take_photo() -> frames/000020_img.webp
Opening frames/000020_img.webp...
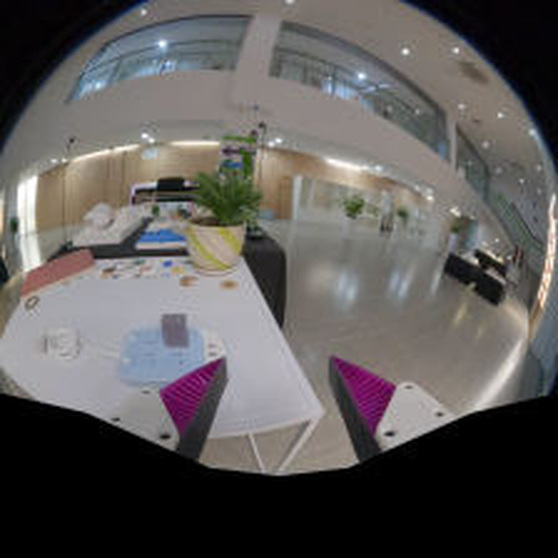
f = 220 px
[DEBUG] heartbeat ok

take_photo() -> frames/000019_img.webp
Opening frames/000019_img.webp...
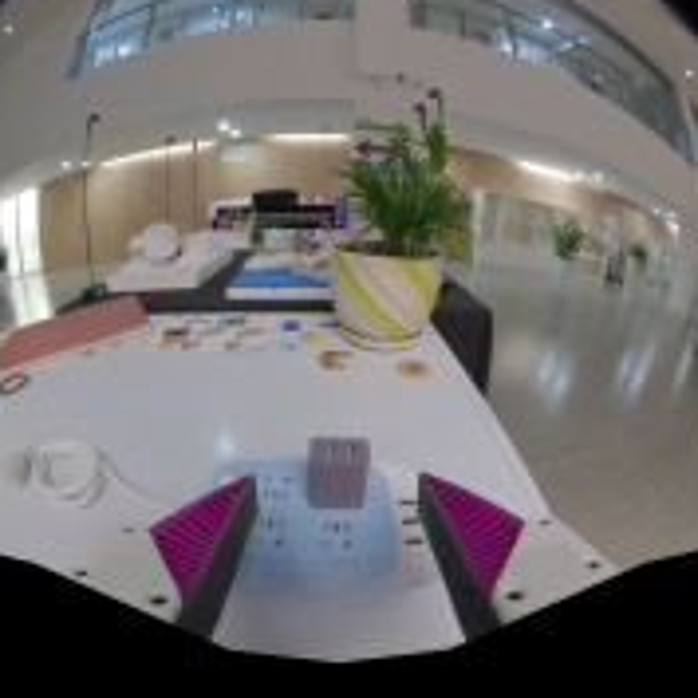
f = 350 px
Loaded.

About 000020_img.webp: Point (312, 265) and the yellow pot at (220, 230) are 2.68 meters apart.
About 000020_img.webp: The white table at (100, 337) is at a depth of 0.29 meters.
